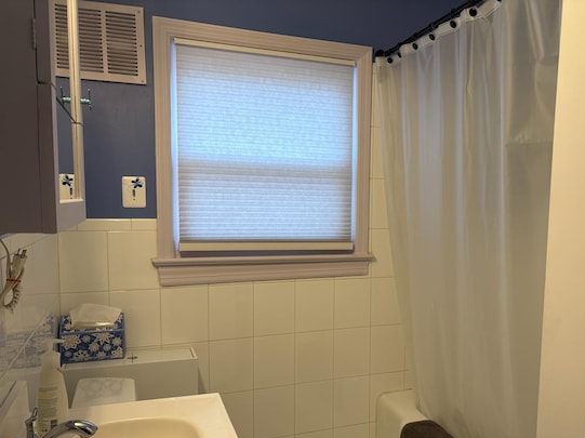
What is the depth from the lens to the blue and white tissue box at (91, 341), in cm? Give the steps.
Edges: (57, 336), (125, 336)
True size across the line of sight ≈ 26.5 cm
Size in the image = 125 − 57 = 68 px
Focal length ≈ 510 px
Depth = focal length × true size ÷ size in the image = 510 × 26.5 ÷ 68 = 198.8 cm
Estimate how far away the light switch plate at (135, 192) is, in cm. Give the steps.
Edges: (133, 176), (133, 208)
True size across the line of sight ≈ 13.4 cm
Size in the image = 208 − 176 = 32 px
Depth = focal length × true size ÷ size in the image = 510 × 13.4 ÷ 32 = 213.6 cm
